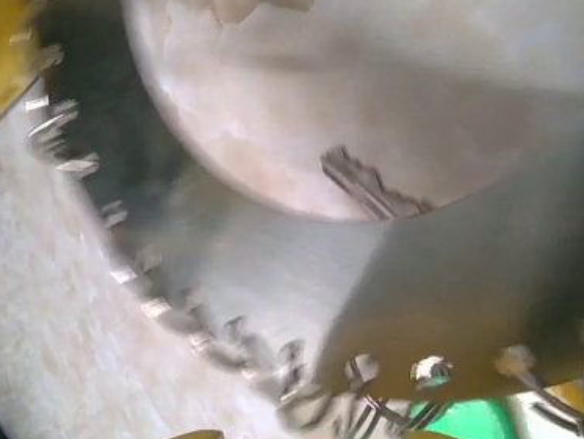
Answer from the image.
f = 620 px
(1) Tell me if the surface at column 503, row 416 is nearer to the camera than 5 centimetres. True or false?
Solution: false
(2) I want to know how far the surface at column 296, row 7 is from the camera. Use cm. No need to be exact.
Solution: Its depth is about 14 centimetres.
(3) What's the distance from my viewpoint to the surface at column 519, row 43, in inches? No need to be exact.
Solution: Roughly 4 inches from the viewpoint.
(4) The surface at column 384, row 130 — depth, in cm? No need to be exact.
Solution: It's roughly 13 centimetres from the lens.
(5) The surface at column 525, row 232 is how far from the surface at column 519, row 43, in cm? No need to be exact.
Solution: It's about 3 centimetres.
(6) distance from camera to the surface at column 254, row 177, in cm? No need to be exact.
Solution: It's 16 centimetres away.
